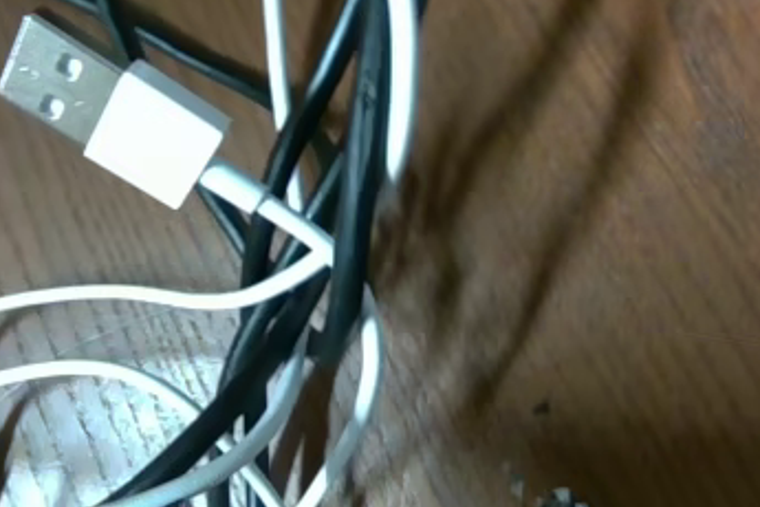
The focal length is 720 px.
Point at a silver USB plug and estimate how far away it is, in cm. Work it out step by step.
Location: (60, 78)
Endpoints: (35, 115), (78, 43)
Size in the image = √((78 - 35)² + (115 - 43)²) = 84 px
Physical size ≈ 1.1 cm
Distance = focal length × physical size / size in the image = 720 × 1.1 / 84 = 9.4 cm
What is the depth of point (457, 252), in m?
0.146
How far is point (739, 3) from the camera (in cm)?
13.6
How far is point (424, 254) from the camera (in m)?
0.147
